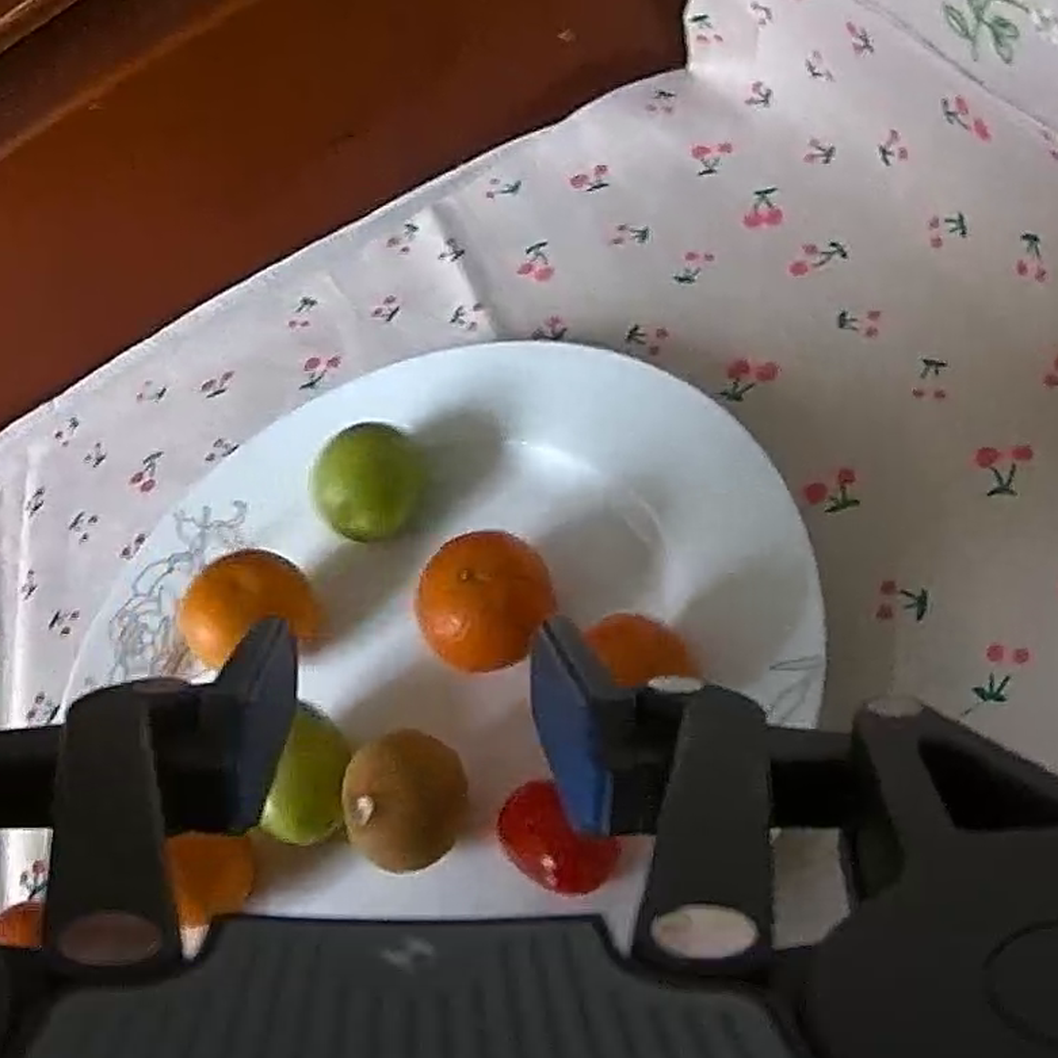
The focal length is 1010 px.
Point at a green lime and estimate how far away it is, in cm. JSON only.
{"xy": [367, 481], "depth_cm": 27.0}
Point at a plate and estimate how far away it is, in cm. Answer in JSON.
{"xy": [703, 469], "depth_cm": 23.6}
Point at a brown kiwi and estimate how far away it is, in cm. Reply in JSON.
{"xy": [405, 799], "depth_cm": 19.6}
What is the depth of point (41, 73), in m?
0.322
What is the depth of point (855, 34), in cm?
26.4
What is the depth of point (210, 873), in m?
0.207
